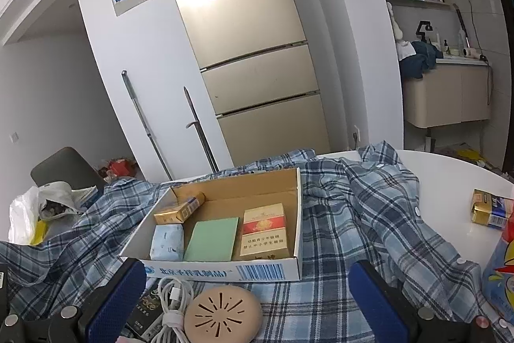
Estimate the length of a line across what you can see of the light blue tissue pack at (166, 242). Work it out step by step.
Real span ≈ 4.6 cm
Opposite edges: (151, 242), (184, 242)
Span in pixels = 184 - 151 = 33 px
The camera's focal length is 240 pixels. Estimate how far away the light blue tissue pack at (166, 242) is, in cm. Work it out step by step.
Distance from the camera = focal length × real span / span in pixels = 240 × 4.6 / 33 = 33.5 cm
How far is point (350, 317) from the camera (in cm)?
18.8
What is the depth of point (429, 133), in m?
1.46
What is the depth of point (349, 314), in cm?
19.1
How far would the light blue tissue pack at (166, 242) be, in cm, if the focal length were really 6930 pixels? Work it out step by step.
Distance from the camera = focal length × real span / span in pixels = 6930 × 4.6 / 33 = 966.0 cm
